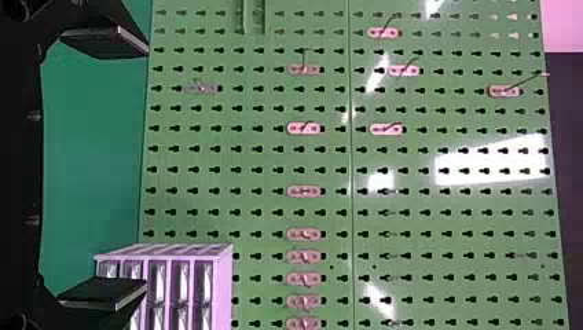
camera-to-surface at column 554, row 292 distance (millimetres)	688
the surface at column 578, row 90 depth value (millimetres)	801
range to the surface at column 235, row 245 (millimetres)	690
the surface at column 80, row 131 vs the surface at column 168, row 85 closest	surface at column 80, row 131
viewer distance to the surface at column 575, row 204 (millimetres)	769
